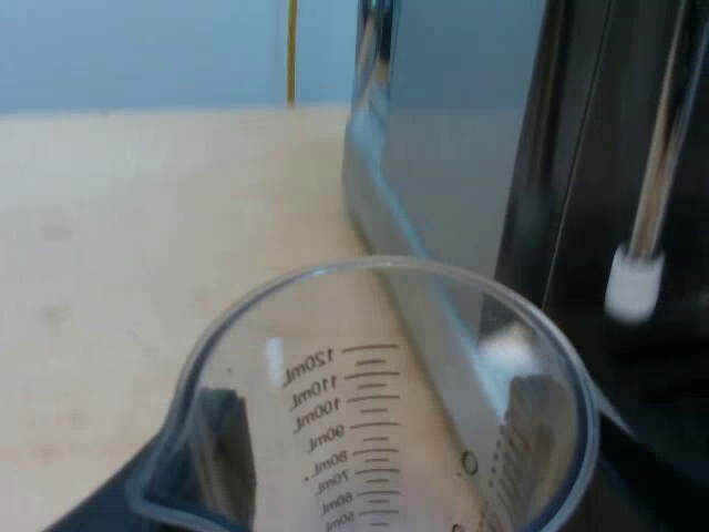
Which of point (47, 514) and point (125, 31) is at the front, depth-wise? -> Point (47, 514)
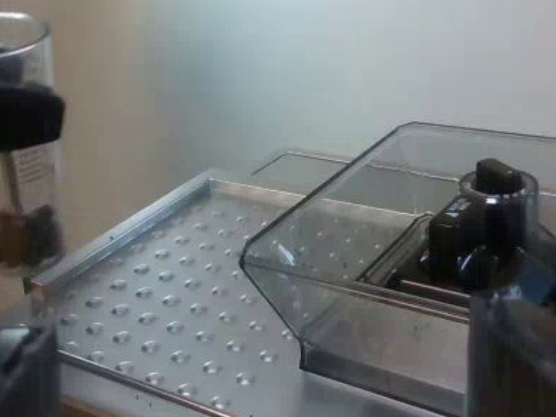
Which of point (198, 363) and point (446, 46) is at the front, depth-wise? -> Point (198, 363)
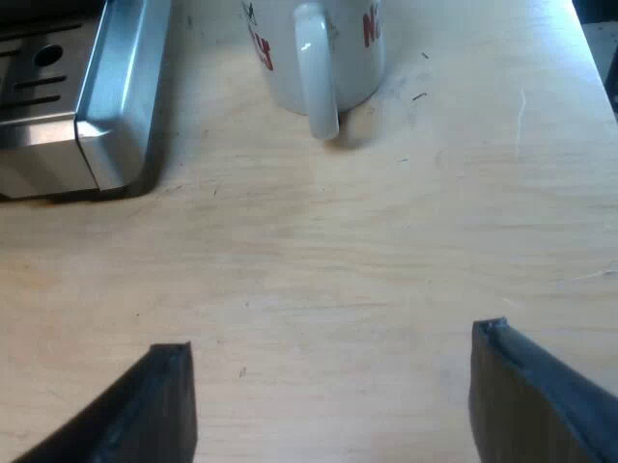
Which of point (161, 48) and point (559, 248) is at the front, depth-wise? -> Point (559, 248)
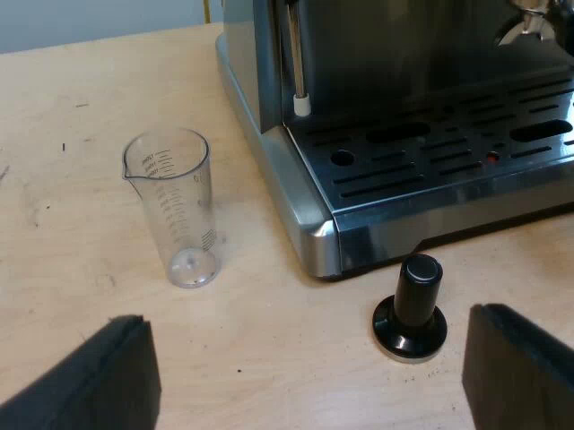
Which of point (343, 39) and point (71, 80) is at the front, depth-wise? -> Point (343, 39)
